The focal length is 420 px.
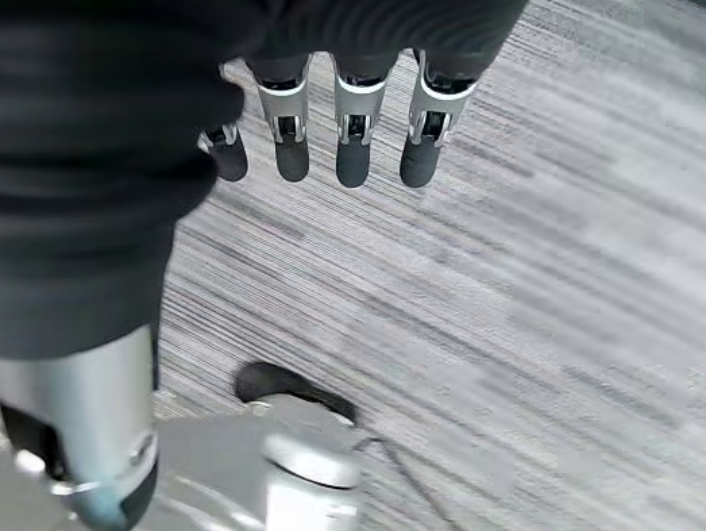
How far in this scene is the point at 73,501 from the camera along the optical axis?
0.069 metres

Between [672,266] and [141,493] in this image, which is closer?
[141,493]

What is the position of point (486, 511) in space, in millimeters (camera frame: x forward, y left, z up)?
(554, -171, -317)

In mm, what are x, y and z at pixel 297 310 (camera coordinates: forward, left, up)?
(580, 77, -62)

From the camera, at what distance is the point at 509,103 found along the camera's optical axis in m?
0.613

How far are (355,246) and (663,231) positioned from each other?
1.327ft

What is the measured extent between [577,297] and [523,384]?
0.442ft

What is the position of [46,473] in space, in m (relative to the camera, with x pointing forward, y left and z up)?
(0.064, 0.049, -0.034)

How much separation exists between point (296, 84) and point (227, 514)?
19.8cm

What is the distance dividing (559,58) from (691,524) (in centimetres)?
63.5

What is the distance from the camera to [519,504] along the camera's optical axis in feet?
1.822

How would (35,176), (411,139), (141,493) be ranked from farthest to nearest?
(411,139), (141,493), (35,176)

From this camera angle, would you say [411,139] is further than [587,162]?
No

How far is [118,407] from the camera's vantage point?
0.213 feet

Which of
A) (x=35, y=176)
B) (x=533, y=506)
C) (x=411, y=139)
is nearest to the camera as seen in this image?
(x=35, y=176)

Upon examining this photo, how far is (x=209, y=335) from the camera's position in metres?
0.577

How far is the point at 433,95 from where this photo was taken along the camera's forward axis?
133 millimetres

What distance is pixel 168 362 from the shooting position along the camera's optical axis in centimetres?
57.3

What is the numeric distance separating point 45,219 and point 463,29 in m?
0.075

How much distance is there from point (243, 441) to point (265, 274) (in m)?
0.338

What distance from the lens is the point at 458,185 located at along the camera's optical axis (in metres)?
0.601

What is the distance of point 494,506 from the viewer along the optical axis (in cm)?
55.5
